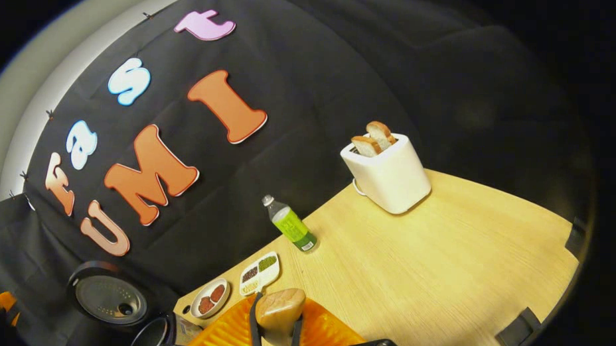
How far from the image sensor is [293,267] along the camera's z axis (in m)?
0.517

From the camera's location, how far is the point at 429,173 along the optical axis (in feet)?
1.653

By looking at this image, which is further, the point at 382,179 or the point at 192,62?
the point at 192,62

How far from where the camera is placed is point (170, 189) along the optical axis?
25.62 inches

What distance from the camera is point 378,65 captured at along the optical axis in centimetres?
67.6

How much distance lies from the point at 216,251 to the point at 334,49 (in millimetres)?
1011

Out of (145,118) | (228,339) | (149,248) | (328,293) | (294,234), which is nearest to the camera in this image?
(228,339)

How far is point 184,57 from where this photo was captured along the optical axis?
56.8 cm

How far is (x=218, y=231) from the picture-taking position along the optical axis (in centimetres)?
72.1

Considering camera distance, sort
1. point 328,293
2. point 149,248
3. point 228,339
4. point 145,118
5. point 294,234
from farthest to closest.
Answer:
1. point 149,248
2. point 145,118
3. point 294,234
4. point 328,293
5. point 228,339

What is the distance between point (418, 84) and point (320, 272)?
0.730m

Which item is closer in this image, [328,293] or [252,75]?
[328,293]

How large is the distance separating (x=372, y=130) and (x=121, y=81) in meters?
0.910

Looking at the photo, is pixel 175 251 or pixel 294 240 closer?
pixel 294 240

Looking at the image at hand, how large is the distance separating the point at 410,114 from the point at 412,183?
1.590 feet

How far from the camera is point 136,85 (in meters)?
0.541

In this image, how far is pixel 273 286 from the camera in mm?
483

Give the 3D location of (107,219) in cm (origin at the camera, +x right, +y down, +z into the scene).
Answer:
(-88.4, 20.4, 60.6)

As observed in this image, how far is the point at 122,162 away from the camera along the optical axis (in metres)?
0.583

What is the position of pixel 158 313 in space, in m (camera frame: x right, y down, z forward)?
(-0.368, 0.399, 0.318)

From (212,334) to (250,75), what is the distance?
753mm

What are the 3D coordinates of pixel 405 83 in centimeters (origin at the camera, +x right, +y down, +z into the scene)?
(36.3, -37.4, 65.2)

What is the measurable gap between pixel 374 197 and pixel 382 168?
0.149 m
